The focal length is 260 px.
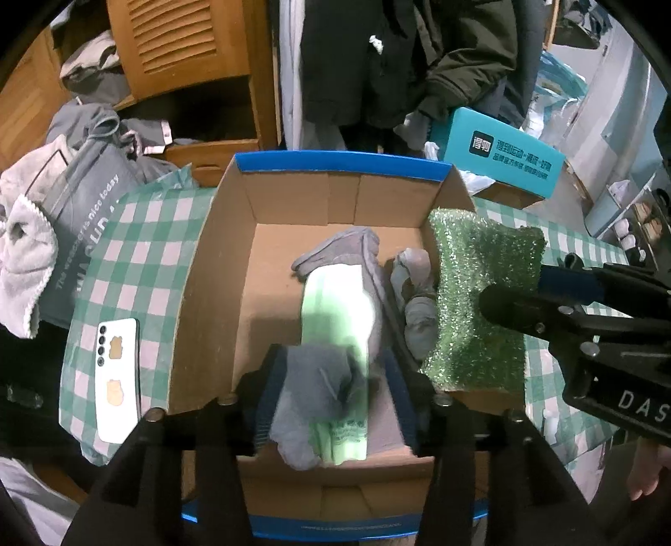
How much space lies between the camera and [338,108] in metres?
0.423

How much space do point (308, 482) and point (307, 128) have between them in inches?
27.14

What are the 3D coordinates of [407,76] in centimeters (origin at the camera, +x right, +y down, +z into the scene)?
(14.6, -41.1, 37.6)

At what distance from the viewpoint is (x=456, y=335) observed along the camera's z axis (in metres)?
0.130

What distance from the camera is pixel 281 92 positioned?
1.577 ft

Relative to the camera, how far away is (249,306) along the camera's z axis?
26.9cm

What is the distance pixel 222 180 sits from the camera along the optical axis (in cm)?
20.3

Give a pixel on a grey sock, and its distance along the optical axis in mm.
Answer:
(310, 395), 188 mm

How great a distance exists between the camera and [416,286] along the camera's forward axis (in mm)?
234

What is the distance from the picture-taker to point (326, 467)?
19.8 cm

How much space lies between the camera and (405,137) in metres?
0.554

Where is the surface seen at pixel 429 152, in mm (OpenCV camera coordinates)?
(196, -269, 456)

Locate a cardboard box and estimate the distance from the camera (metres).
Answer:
(218, 269), 0.210 metres

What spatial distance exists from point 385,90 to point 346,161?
0.334m

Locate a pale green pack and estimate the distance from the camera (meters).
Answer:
(336,303), 0.211 meters

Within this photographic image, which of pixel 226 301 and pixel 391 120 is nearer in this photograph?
pixel 226 301

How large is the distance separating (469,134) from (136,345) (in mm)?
653

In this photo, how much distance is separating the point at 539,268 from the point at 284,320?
23.1cm

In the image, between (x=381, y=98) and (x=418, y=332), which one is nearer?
(x=418, y=332)

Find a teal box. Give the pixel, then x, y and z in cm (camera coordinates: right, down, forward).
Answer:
(503,156), at (36.6, -27.3, 41.5)

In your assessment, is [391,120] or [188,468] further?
[391,120]

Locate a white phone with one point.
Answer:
[115, 378]
